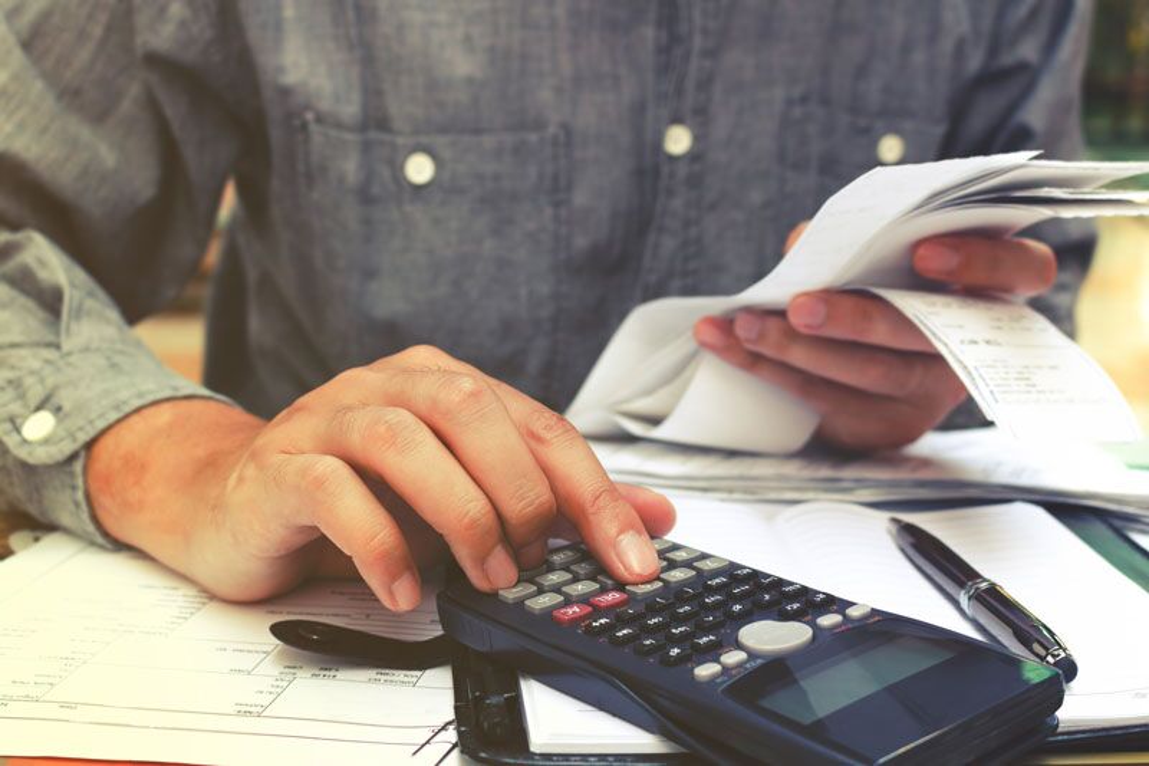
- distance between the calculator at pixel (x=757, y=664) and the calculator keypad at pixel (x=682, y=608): 3.3 cm
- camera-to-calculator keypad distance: 42.2 cm
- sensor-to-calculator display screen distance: 39.0 cm
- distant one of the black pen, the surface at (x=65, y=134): The surface at (x=65, y=134)
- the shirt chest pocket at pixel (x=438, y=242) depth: 75.7 cm
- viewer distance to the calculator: 39.5 cm
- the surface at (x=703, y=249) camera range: 78.7 cm
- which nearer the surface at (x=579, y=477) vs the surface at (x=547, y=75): The surface at (x=579, y=477)
